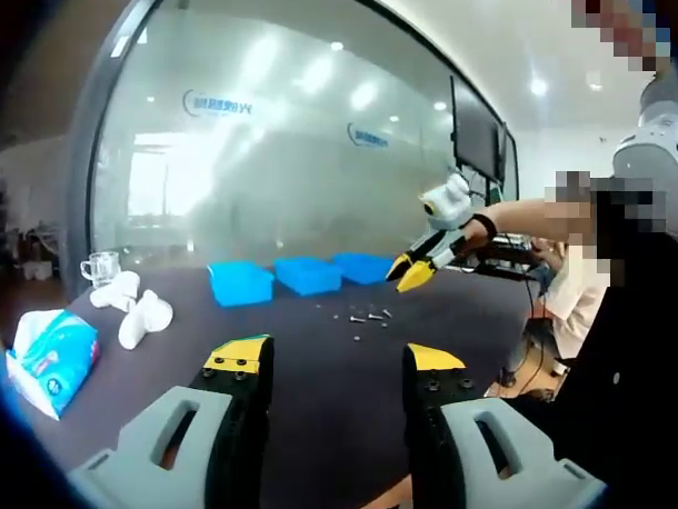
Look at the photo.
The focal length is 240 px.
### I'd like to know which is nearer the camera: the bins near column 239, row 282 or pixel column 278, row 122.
bins near column 239, row 282

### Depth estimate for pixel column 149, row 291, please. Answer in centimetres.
27.6

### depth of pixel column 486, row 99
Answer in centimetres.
185.2

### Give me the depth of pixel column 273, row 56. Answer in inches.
24.3

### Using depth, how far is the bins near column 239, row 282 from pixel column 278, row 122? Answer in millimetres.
571

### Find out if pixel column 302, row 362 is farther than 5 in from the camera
yes

